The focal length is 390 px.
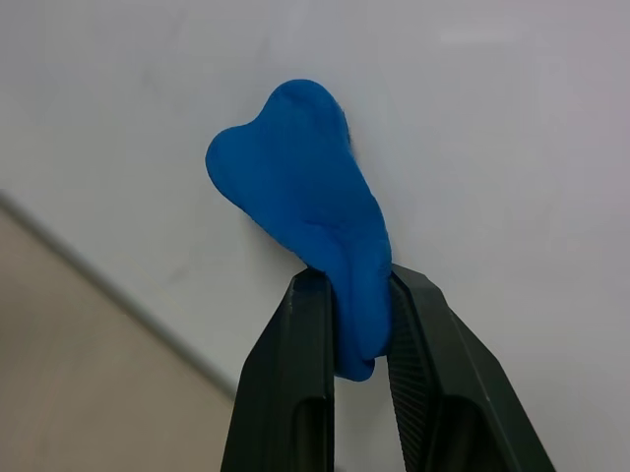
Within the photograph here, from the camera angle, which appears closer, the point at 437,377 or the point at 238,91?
the point at 437,377

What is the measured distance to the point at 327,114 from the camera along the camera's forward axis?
0.314 ft

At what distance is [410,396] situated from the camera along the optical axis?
0.228 ft

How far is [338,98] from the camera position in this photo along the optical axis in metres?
0.106

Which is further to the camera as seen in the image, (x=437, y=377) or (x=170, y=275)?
(x=170, y=275)

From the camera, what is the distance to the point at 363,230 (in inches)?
3.58

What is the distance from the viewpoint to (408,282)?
0.079 meters

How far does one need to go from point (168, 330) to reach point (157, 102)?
73mm

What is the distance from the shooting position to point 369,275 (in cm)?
8.5

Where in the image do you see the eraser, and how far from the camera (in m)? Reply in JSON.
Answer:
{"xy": [312, 246], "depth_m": 0.090}

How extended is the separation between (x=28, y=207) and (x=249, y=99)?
8.8 cm

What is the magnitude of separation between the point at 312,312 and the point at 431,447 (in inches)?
1.17

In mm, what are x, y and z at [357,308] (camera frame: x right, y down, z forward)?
(10, 15, 83)

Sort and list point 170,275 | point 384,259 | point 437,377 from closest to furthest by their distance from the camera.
point 437,377, point 384,259, point 170,275

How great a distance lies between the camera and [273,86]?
0.359 ft

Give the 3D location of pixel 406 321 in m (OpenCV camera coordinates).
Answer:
(0.018, 0.016, 0.072)

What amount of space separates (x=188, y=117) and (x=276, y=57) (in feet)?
0.104

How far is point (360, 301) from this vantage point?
0.083 m
